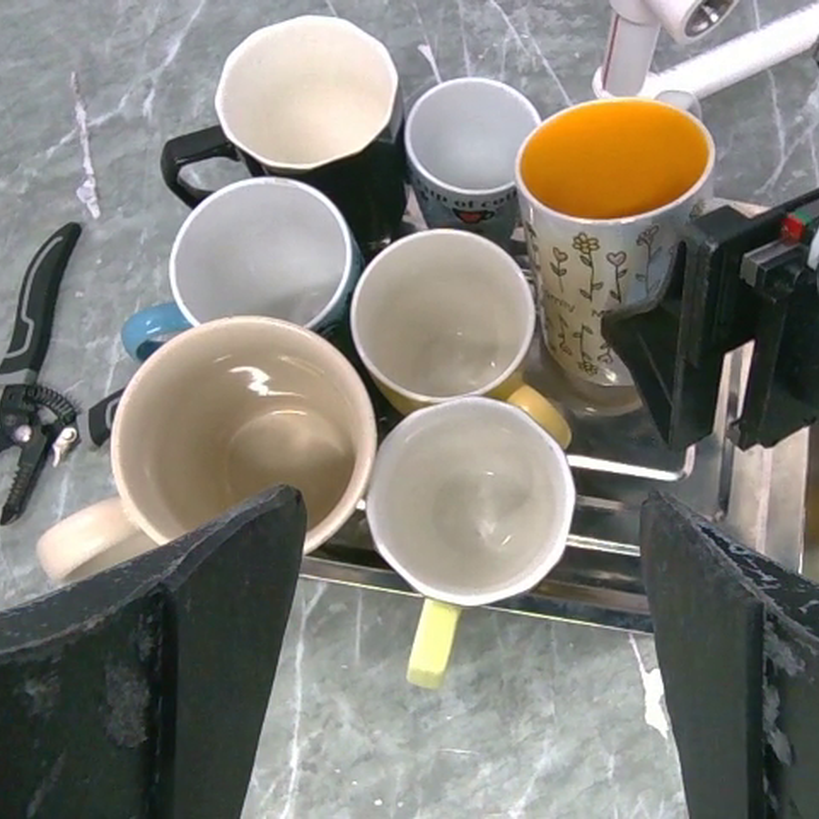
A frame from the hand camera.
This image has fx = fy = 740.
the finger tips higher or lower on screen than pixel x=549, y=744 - Higher
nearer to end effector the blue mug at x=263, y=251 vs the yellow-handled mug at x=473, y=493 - The yellow-handled mug
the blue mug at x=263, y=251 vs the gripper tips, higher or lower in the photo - Higher
